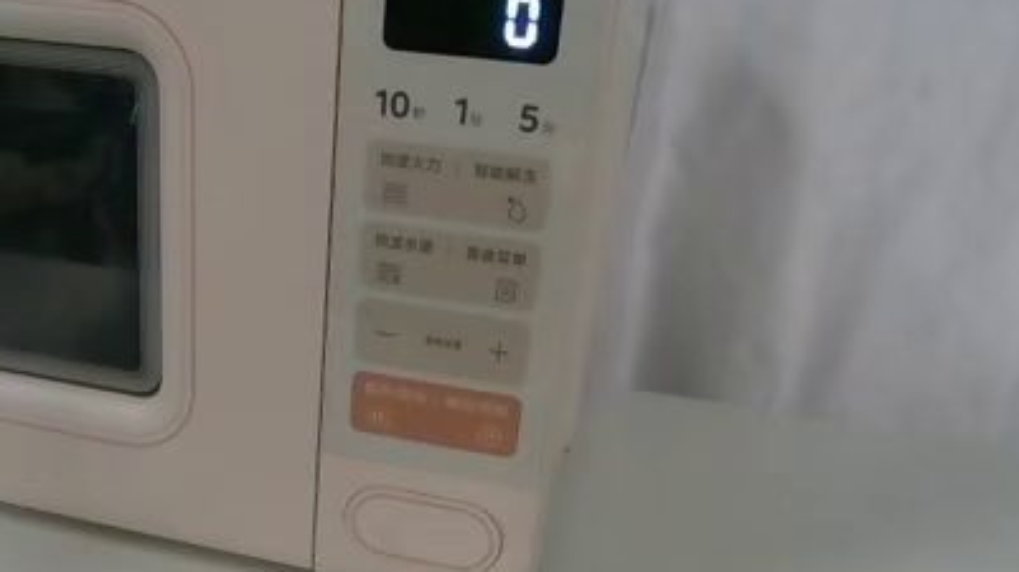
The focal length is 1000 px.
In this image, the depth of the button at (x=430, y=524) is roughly 35.7 centimetres.
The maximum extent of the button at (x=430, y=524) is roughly 5.6 centimetres.
